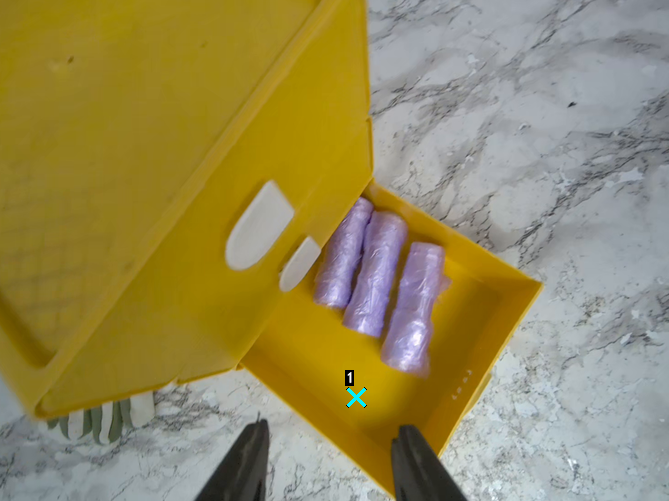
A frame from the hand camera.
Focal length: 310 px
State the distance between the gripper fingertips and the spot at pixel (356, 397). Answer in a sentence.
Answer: It measures 0.205 meters.
